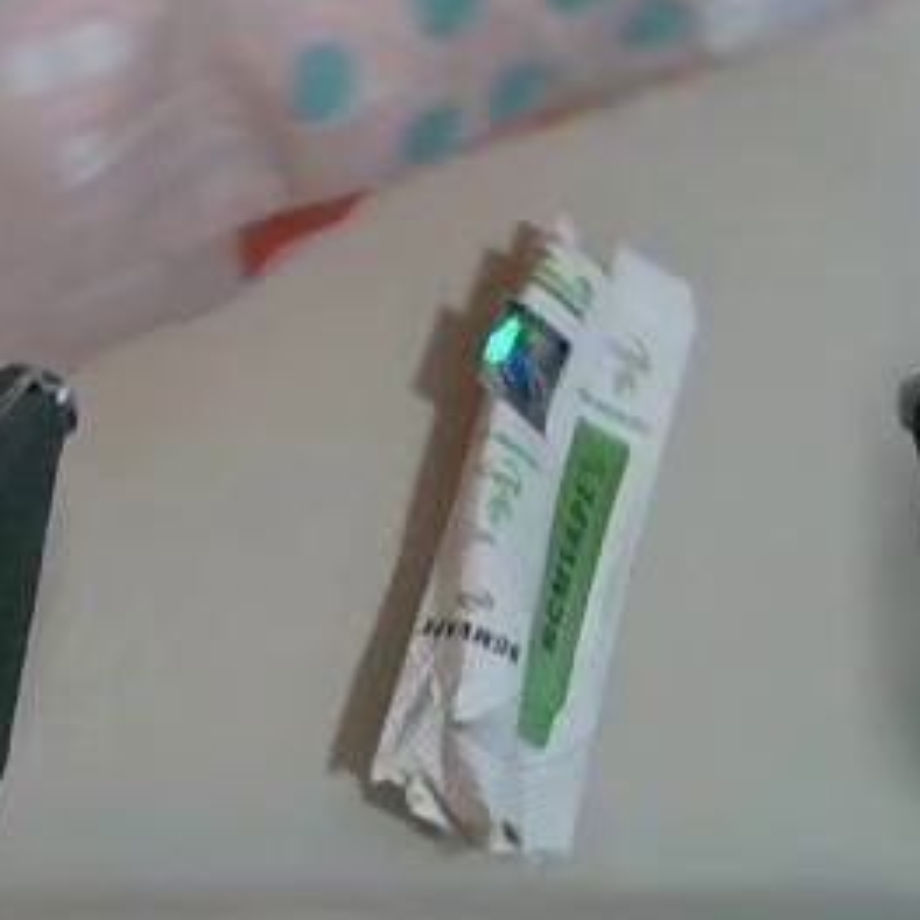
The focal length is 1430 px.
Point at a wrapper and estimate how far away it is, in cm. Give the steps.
Location: (533, 540)
Edges: (458, 839), (619, 248)
Apparent size = √((619 - 458)² + (839 - 248)²) = 613 px
True size ≈ 15.7 cm
Depth = focal length × true size / apparent size = 1430 × 15.7 / 613 = 36.6 cm
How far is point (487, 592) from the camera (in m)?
0.32
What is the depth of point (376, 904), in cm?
30.9
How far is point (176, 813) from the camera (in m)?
0.29
